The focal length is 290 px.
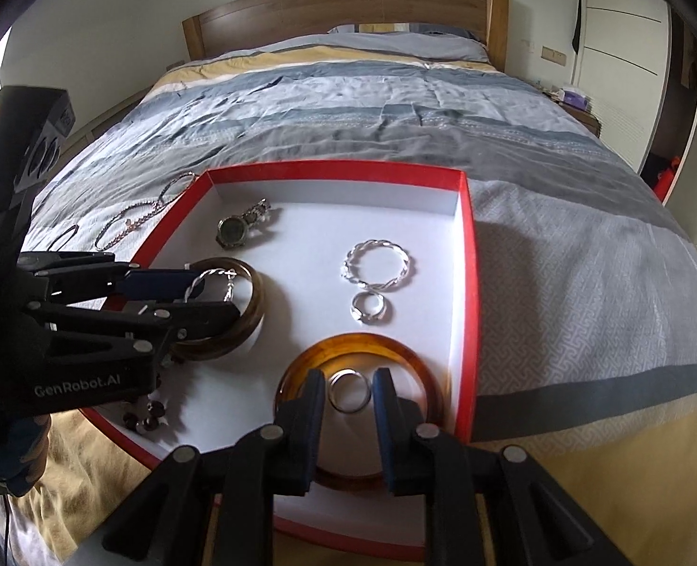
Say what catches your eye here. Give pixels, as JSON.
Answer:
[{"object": "amber bangle", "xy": [360, 344]}, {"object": "small silver ring", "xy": [349, 392]}]

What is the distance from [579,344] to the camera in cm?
12.2

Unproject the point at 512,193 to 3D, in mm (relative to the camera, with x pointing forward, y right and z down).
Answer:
(218, 144, -81)

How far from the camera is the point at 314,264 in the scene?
0.594ft

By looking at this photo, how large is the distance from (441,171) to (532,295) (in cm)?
9.7

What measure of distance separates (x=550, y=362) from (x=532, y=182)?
0.654ft

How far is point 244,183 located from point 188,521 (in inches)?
9.02

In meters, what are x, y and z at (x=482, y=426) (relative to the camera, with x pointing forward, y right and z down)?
(0.108, 0.060, 0.063)

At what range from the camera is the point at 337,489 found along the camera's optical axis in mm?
94

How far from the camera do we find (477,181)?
0.229 meters

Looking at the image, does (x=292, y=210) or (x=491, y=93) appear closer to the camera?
(x=292, y=210)

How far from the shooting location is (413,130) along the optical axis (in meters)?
0.324

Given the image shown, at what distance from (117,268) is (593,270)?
12.30 inches

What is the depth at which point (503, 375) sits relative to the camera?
0.122 metres

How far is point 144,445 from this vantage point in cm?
10.9

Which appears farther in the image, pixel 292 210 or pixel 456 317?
pixel 292 210

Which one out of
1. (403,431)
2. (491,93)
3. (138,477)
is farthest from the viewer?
(491,93)

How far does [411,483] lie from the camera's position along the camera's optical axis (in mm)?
60
